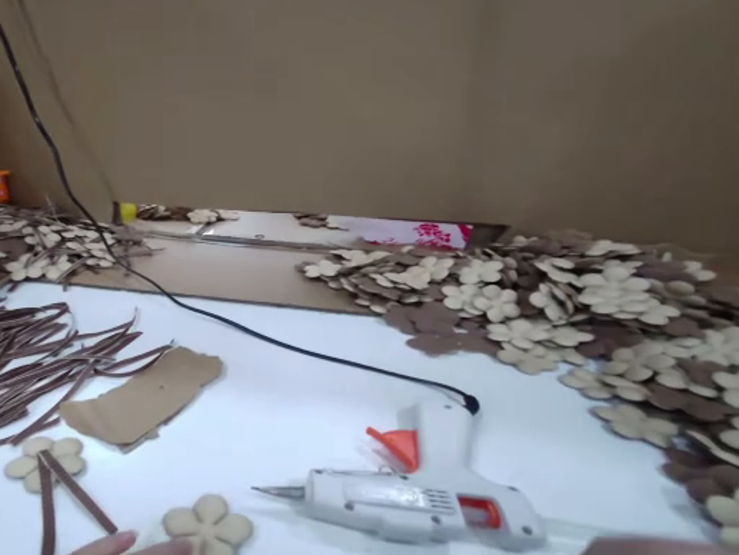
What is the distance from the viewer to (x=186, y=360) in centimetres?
33.8

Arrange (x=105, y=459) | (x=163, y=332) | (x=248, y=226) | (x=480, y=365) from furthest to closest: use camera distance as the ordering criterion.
(x=248, y=226) → (x=480, y=365) → (x=163, y=332) → (x=105, y=459)

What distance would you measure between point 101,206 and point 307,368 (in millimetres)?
416

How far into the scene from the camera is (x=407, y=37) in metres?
0.485

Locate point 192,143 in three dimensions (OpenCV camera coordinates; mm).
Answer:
(-200, -208, 500)

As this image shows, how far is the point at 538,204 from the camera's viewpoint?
60.3 centimetres

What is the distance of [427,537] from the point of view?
9.51 inches

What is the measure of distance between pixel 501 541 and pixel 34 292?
1.484 feet

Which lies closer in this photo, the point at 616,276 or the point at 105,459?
the point at 105,459

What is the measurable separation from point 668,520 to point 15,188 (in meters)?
0.722

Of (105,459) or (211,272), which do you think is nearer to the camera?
(105,459)

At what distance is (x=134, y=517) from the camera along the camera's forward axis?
0.205 m

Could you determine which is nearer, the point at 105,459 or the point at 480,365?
the point at 105,459

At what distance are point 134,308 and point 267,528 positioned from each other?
279mm

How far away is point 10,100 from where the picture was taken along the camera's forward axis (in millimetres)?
436

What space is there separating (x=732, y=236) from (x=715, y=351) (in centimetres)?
28.4

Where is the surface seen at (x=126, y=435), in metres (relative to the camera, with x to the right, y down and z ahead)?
(-0.149, 0.135, 0.251)

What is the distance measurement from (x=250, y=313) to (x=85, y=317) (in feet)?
0.527

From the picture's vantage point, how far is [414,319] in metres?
0.467

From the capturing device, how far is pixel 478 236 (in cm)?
64.2

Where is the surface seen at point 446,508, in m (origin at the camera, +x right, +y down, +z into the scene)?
(0.034, 0.153, 0.249)

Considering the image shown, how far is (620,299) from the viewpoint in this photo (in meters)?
0.487

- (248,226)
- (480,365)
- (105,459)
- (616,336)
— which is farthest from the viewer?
(248,226)
